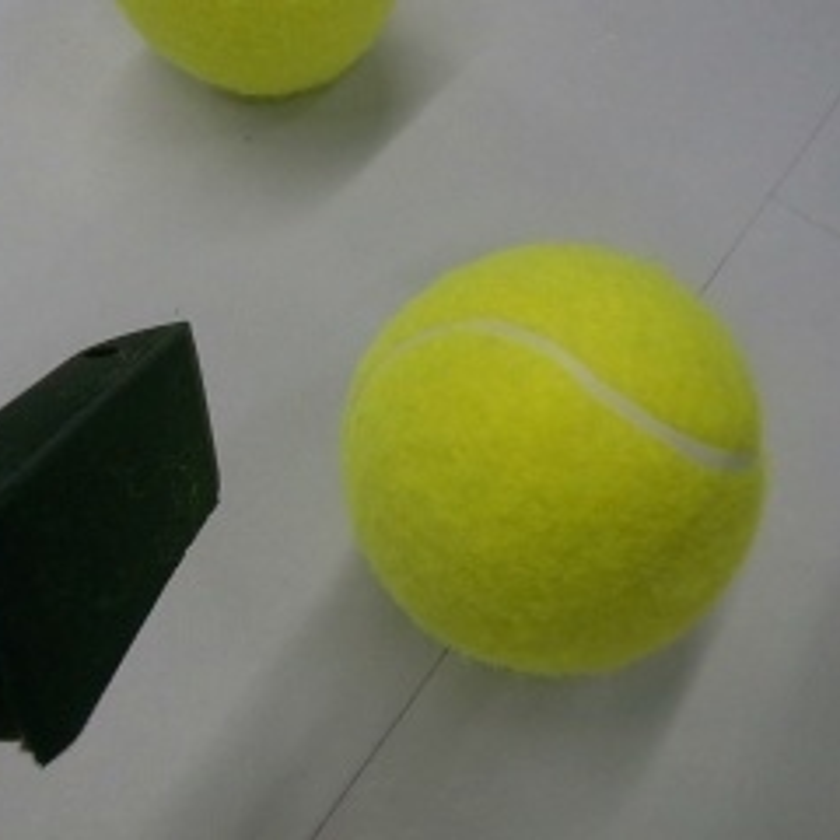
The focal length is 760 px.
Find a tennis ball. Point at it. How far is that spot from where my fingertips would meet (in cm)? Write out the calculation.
Where the fingertips would meet: pixel (554, 387), depth: about 10.8 cm
Tennis ball: pixel (554, 460), depth: about 9.1 cm
Forward = object depth - fingertip depth = 9.1 - 10.8 = -1.7 cm
Right of the fingertips: about -0.1 cm
Down from the fingertips: about 0.9 cm
Distance = sqrt(forward^2 + right^2 + down^2) = sqrt((-1.7)^2 + (-0.1)^2 + 0.9^2) = 1.9 cm
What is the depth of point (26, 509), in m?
0.06
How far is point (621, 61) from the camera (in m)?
0.21
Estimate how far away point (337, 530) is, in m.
0.15
